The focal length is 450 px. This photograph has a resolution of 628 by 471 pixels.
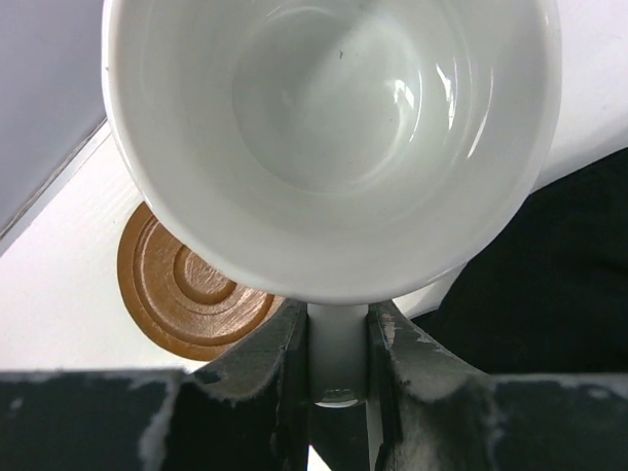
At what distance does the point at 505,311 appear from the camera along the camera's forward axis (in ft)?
0.69

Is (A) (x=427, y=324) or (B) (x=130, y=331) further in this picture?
(B) (x=130, y=331)

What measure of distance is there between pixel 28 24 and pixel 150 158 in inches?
8.18

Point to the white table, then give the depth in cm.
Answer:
[57, 294], 29.7 cm

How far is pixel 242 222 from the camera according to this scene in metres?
0.11

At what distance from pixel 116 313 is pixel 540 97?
0.27 m

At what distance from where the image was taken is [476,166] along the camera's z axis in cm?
10.3

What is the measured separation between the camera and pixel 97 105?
0.929ft

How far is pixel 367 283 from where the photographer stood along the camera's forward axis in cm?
9.6

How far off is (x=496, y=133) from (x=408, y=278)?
0.131ft

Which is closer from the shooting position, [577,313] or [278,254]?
[278,254]

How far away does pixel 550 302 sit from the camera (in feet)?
0.66

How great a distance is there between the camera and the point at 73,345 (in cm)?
29.7

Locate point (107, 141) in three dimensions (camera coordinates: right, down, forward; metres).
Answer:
(-0.127, -0.058, 0.283)

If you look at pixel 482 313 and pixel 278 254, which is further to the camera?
pixel 482 313

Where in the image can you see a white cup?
(334, 120)

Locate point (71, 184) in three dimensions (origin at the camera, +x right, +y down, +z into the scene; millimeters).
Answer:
(-153, -32, 290)

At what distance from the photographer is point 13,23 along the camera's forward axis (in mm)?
236

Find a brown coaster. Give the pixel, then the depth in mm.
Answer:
(179, 294), 275 mm

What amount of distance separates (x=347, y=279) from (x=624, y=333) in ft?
0.58
